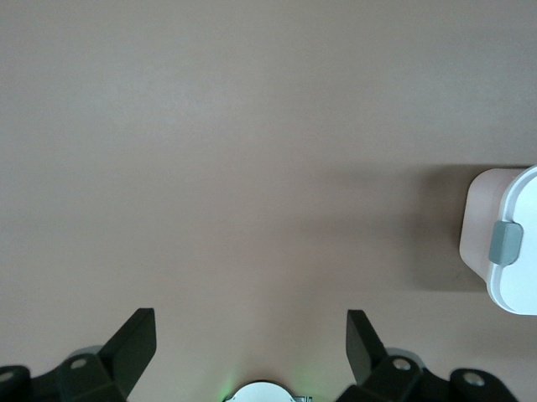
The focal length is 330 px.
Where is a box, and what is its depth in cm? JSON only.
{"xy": [513, 244], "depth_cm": 46.6}
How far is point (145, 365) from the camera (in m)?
0.138
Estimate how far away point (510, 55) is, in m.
0.558
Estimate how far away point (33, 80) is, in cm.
57.5
